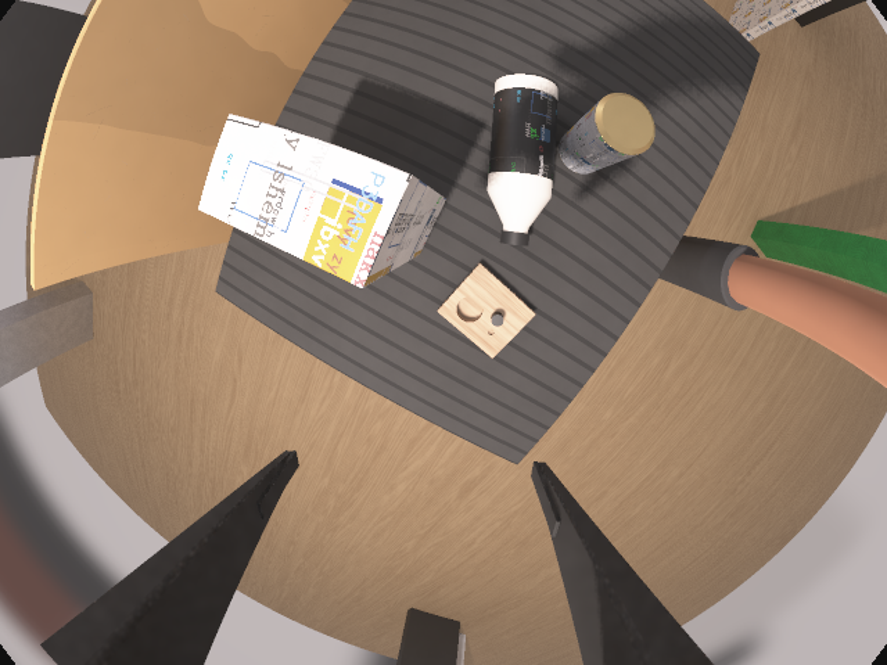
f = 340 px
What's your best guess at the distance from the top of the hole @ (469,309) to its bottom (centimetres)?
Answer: about 1.2 centimeters
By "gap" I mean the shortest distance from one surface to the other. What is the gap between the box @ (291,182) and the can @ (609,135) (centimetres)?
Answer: about 13.8 centimeters
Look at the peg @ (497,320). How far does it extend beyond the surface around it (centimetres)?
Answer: about 1.3 centimeters
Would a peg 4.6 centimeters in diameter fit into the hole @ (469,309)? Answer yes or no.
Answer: no
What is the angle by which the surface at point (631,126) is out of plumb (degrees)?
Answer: about 90°
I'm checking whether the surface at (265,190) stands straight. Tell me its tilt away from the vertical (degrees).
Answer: about 90°
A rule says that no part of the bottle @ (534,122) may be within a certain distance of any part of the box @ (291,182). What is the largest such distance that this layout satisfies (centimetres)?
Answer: about 4.5 centimeters
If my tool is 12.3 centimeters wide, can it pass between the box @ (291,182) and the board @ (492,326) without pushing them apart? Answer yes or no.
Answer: no
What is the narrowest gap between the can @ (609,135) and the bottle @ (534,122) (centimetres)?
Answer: about 1.1 centimeters
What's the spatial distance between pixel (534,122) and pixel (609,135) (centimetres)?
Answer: about 8.7 centimeters
